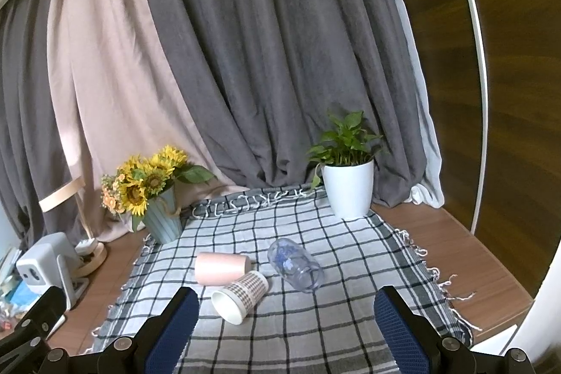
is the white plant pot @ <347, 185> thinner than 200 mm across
Yes

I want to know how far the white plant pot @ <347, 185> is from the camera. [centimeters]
63.6 cm

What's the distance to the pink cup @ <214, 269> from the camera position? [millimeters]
511 mm

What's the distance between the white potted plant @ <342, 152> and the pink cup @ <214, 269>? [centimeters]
41.6 cm

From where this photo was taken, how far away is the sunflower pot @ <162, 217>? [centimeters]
70.3 cm

